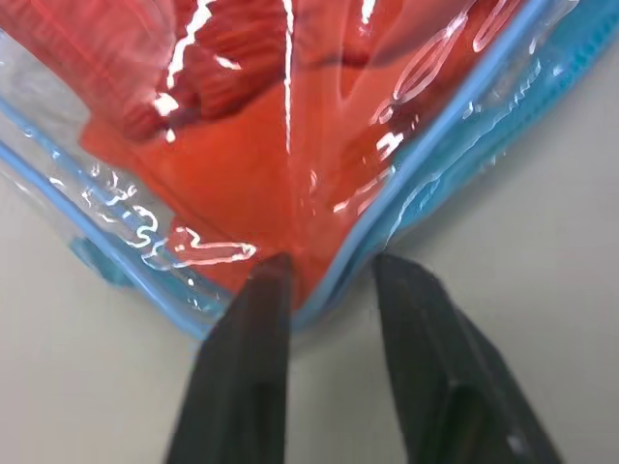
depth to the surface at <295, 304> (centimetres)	9
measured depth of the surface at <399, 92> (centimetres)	9
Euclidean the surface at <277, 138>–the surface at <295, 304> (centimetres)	5
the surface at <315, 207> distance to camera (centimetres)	10
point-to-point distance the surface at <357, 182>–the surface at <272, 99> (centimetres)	3
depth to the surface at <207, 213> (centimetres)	11
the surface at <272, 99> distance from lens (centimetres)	10
